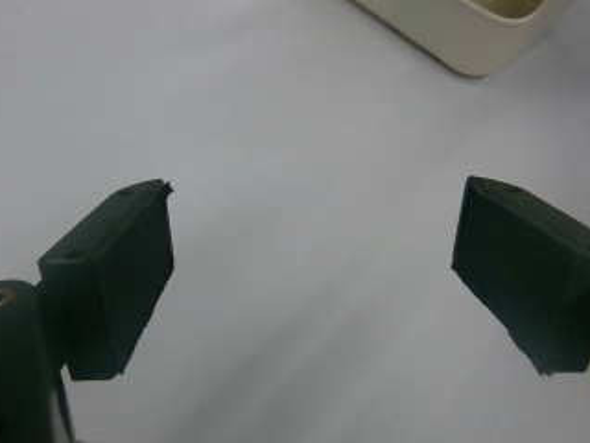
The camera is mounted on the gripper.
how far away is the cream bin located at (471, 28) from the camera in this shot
~0.252 m

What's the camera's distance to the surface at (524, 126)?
~0.270 m

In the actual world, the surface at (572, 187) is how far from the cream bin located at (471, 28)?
~0.117 m

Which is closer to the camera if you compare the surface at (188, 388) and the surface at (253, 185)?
the surface at (188, 388)

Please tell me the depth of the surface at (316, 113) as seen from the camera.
~0.252 m

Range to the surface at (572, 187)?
~0.247 m

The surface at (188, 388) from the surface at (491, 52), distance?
~0.266 m

